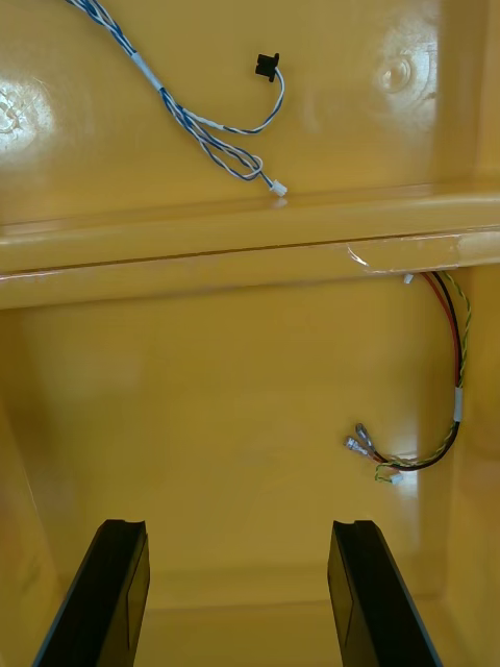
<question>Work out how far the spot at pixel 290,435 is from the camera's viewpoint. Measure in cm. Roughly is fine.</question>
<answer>28 centimeters</answer>
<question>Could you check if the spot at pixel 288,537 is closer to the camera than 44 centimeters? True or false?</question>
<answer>true</answer>
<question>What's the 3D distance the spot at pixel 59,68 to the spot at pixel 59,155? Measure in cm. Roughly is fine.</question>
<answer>4 centimeters</answer>
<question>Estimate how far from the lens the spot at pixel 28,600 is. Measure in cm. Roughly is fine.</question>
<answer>29 centimeters</answer>
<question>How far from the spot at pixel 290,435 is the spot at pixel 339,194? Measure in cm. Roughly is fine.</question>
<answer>15 centimeters</answer>
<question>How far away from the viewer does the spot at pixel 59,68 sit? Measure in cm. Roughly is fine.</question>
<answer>21 centimeters</answer>
